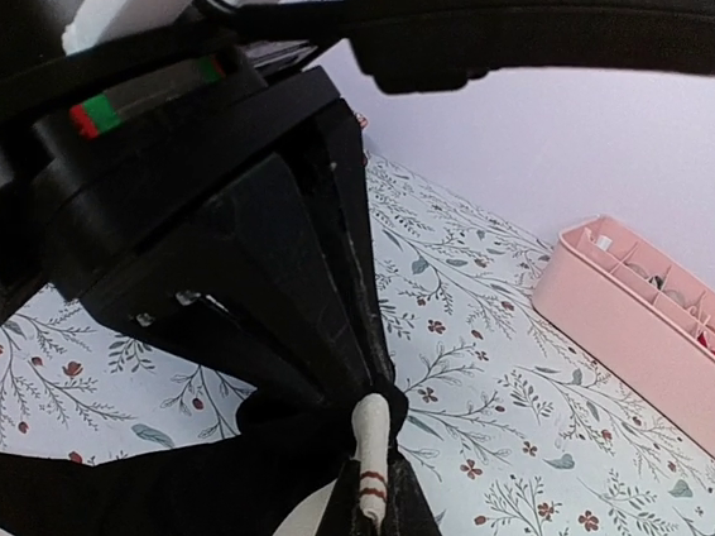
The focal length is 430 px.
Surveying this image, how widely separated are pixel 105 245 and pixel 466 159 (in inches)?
24.46

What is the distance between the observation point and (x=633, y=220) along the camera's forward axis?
0.511 m

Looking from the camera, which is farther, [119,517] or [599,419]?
[599,419]

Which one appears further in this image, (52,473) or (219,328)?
(52,473)

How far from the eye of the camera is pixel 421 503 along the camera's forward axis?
7.2 centimetres

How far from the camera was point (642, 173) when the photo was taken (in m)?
0.485

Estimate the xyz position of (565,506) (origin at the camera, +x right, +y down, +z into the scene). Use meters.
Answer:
(0.134, 0.157, 0.229)

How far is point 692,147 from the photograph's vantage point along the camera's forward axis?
1.422 feet

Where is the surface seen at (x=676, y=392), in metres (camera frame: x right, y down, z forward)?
(0.294, 0.118, 0.311)

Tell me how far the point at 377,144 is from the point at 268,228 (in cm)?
64.4

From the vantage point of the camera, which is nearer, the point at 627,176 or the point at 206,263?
the point at 206,263

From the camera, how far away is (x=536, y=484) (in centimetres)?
24.0

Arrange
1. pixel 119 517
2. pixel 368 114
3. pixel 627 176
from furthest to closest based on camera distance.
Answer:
1. pixel 368 114
2. pixel 627 176
3. pixel 119 517

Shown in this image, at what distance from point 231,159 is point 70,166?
0.084 ft

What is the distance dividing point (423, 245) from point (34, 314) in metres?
0.378

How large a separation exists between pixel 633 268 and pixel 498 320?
0.868ft

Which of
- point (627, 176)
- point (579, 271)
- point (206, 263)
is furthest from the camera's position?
point (627, 176)

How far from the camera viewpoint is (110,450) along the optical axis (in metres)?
0.184

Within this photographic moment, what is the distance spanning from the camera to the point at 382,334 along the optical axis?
0.355 ft

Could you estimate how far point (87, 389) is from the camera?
20.7 cm

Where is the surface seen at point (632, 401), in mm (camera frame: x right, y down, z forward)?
(259, 129, 337)

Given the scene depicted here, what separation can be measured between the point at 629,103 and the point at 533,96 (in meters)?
0.136

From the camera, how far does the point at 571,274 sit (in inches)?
14.75
